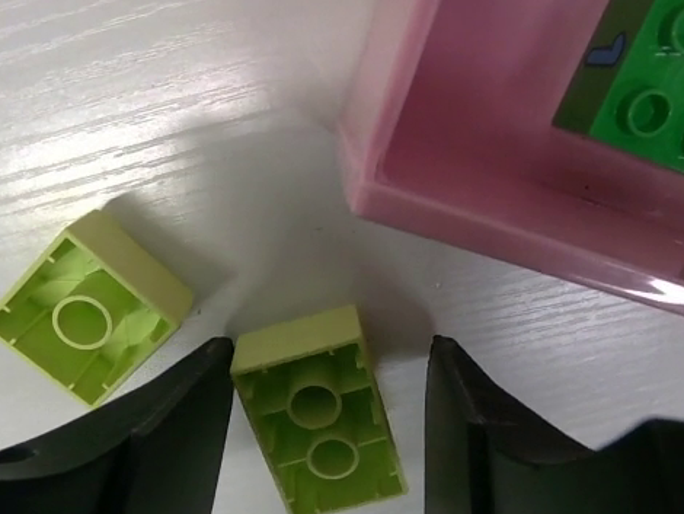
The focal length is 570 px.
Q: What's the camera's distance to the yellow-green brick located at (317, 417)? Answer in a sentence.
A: The camera depth at the yellow-green brick located at (317, 417) is 13.3 cm.
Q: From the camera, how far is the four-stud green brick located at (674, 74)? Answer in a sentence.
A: The photo places the four-stud green brick located at (674, 74) at a depth of 11.4 cm.
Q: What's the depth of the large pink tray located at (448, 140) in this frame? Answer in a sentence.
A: The large pink tray located at (448, 140) is at a depth of 13.6 cm.
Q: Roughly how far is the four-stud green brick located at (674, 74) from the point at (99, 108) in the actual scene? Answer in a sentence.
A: Going straight from the four-stud green brick located at (674, 74) to the point at (99, 108) covers 12.2 cm.
